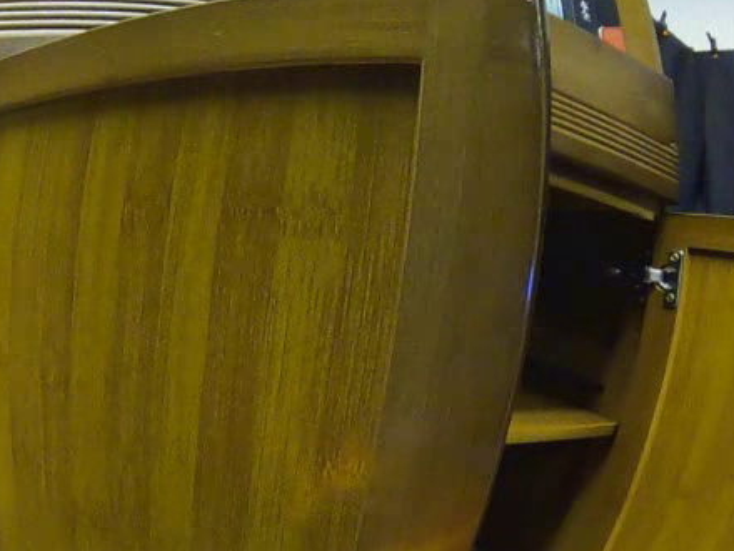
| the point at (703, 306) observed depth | 37 centimeters |
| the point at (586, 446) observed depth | 44 centimeters |
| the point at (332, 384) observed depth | 14 centimeters |
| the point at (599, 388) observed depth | 45 centimeters |
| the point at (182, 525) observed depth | 14 centimeters |
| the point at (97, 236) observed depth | 15 centimeters |
